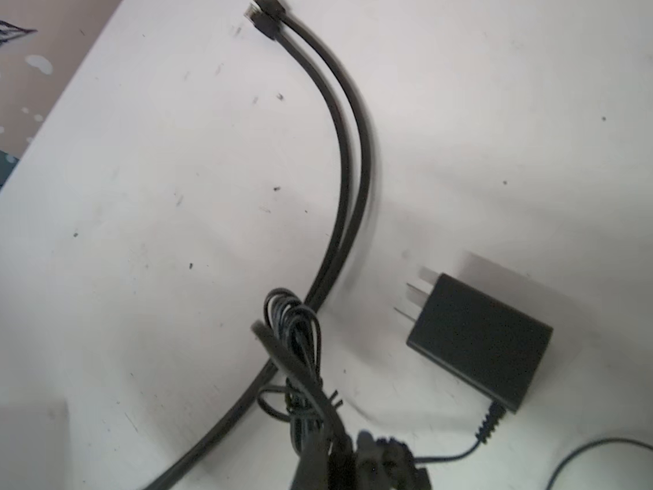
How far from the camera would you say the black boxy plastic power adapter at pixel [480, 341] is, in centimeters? It's 16.2 cm away.
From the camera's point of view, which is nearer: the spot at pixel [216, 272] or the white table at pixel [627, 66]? The closer one is the white table at pixel [627, 66].
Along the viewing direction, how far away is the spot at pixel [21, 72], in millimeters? Somewhere near 481 mm.
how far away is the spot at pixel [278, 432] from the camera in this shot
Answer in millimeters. Roughly 215 mm from the viewpoint.
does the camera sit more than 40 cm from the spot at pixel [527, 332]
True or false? False
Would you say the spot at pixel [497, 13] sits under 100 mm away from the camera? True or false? False
